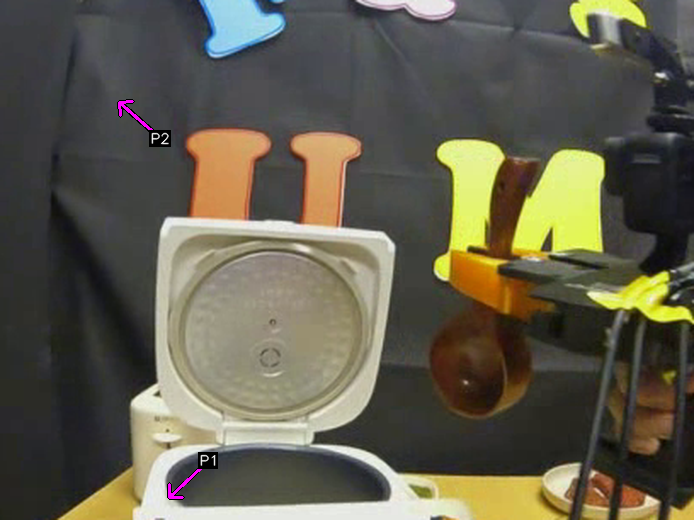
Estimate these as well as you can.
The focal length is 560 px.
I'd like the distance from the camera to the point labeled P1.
It's roughly 363 mm from the lens.
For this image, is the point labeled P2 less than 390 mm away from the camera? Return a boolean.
false
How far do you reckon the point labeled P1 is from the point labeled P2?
approx 858 mm
